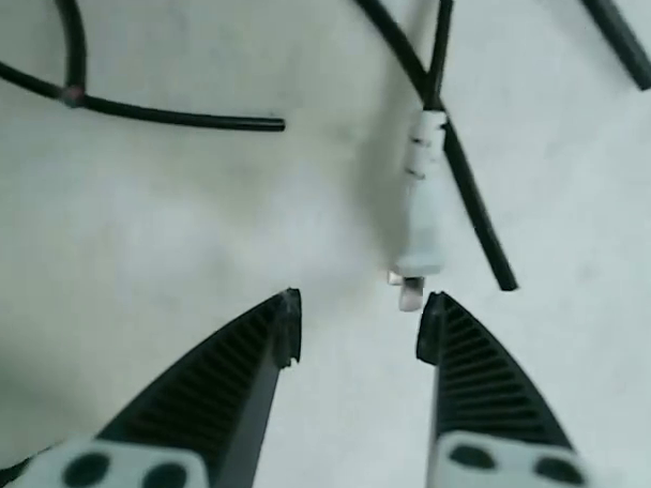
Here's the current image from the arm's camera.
[request] Estimate the distance from the camera to the table at [193, 234]. (Unit: cm)
[reply] 14.5
[request] Estimate the distance from the camera to pixel [497, 244]. (Unit: cm)
[reply] 14.3
[request] Estimate the distance from the camera to pixel [641, 204]. (Unit: cm)
[reply] 13.9
[request] Estimate the distance from the camera to pixel [129, 462]. (Unit: cm)
[reply] 7.3
[request] Estimate the distance from the camera to pixel [20, 54]. (Unit: cm)
[reply] 12.4
